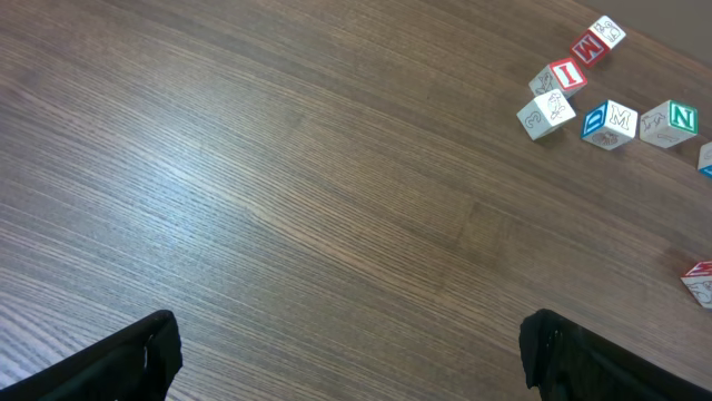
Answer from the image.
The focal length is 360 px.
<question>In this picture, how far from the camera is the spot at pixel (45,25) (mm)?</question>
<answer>292</answer>
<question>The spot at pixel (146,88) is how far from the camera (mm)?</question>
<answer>290</answer>
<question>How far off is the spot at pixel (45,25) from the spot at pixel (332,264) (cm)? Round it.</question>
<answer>30</answer>
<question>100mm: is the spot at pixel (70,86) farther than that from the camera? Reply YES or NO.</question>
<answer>YES</answer>
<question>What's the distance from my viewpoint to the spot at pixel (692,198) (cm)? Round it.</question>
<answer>35</answer>
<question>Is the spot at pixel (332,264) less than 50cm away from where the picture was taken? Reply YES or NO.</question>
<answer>YES</answer>
